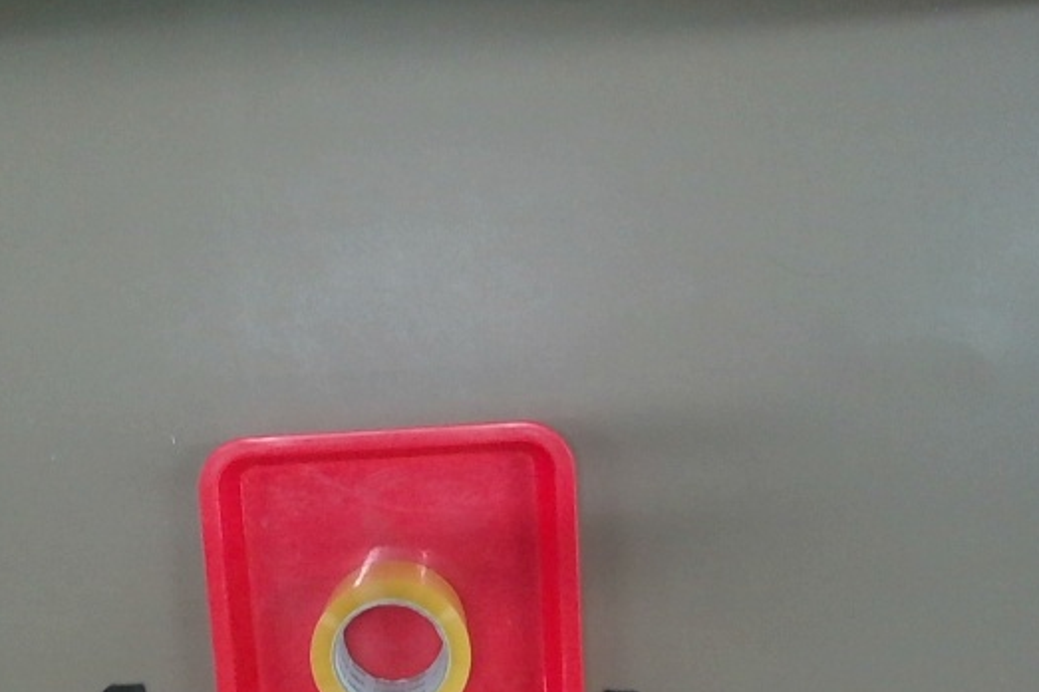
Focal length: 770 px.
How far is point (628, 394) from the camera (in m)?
0.564
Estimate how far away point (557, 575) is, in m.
0.549
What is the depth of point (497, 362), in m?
0.561
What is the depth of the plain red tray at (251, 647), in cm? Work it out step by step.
Actual span ≈ 26.3 cm
Edges: (215, 663), (580, 641)
Span in pixels = √((580 − 215)² + (663 − 641)²) = 366 px
Distance from the camera = focal length × actual span / span in pixels = 770 × 26.3 / 366 = 55.3 cm
